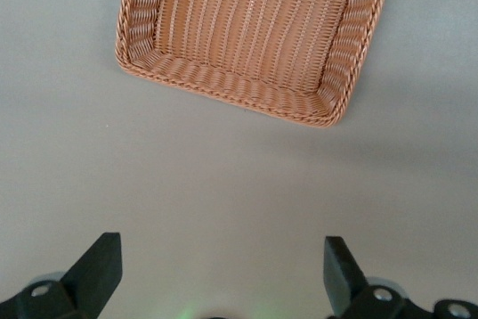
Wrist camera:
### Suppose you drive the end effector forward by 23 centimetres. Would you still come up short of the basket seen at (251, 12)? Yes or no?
Yes.

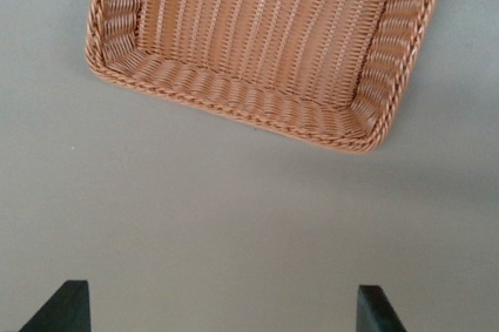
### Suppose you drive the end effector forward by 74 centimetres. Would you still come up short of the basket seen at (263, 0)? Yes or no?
No.

